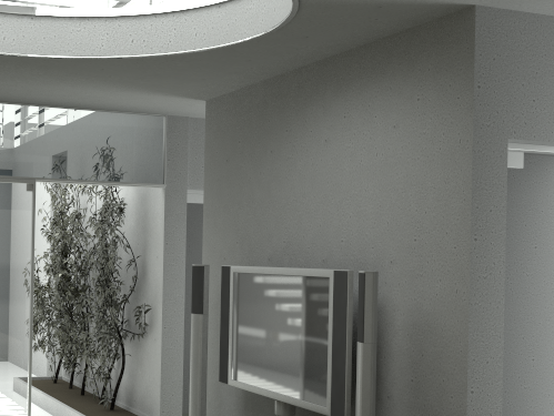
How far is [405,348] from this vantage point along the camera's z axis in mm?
5003

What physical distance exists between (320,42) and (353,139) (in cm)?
56

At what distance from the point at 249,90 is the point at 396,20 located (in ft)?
6.52

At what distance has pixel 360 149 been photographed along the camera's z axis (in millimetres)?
5476

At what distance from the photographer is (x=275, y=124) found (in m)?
6.40

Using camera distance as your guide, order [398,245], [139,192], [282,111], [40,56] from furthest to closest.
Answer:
[139,192], [282,111], [40,56], [398,245]

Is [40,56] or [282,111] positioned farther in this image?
[282,111]

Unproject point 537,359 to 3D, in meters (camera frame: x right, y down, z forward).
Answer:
(1.28, 0.75, 4.97)

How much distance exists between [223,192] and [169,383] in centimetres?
195

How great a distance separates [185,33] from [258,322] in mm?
1773

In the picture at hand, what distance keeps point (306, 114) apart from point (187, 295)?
2.88 metres

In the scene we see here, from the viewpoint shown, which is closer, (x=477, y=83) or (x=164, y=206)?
(x=477, y=83)

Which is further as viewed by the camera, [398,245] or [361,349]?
[398,245]

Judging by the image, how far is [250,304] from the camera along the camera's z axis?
6.10m

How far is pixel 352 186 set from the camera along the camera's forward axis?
553 cm

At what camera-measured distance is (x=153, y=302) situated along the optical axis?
8294 mm

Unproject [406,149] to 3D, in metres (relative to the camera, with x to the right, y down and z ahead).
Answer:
(0.65, -0.29, 5.08)

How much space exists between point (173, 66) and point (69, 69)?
2.27ft

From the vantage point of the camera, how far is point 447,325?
4709 millimetres

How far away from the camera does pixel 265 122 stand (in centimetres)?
653

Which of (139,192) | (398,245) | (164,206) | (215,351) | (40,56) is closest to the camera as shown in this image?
(398,245)

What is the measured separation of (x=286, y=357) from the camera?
18.5 feet

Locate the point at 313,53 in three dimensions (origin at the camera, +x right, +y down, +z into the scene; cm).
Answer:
(20, -88, 574)
